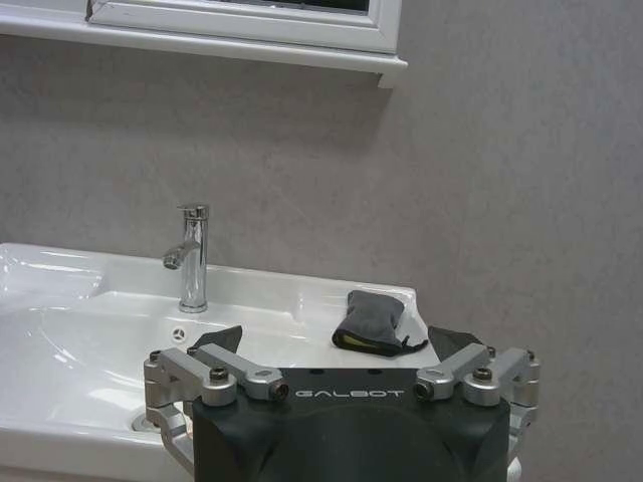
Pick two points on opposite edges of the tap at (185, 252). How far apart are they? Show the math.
Physical size ≈ 19.1 cm
Edges: (184, 311), (186, 205)
Size in the image = √((186 - 184)² + (311 - 205)²) = 106 px
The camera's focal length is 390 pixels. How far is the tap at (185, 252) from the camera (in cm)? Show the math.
Depth = focal length × physical size / size in the image = 390 × 19.1 / 106 = 70.3 cm
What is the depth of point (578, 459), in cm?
79.7
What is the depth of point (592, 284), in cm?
74.7
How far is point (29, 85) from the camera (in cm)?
72.5
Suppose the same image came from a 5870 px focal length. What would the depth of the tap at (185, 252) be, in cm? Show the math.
Depth = focal length × physical size / size in the image = 5870 × 19.1 / 106 = 1057.7 cm
